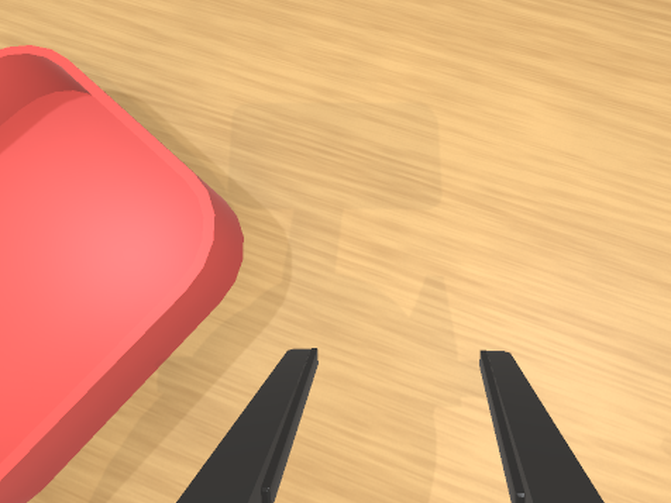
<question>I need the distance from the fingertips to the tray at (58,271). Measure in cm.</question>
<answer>16.5 cm</answer>
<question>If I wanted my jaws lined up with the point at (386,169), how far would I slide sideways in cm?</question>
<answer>left: 0.8 cm</answer>
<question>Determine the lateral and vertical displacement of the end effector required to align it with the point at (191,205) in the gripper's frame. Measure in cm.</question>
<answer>left: 9.0 cm, then up: 0.6 cm</answer>
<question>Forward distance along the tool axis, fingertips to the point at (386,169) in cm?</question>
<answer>11.2 cm</answer>
